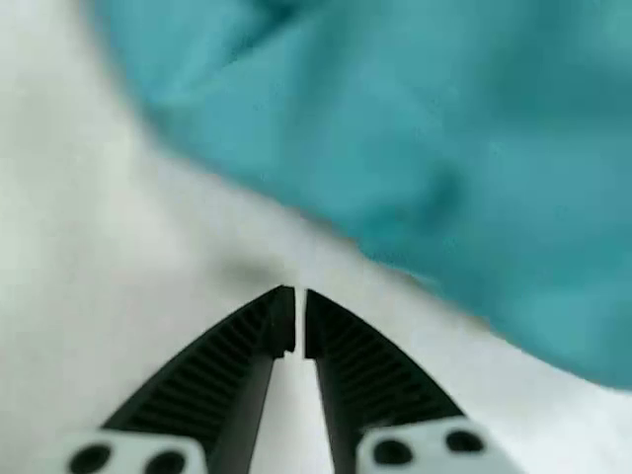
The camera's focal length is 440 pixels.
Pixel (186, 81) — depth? 15 cm
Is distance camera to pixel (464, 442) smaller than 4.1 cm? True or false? false
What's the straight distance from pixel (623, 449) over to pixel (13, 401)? 20 cm
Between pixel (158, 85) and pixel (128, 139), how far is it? 2 cm
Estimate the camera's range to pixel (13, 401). 14 cm
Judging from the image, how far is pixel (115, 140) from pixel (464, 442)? 14 cm
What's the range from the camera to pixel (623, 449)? 14 cm
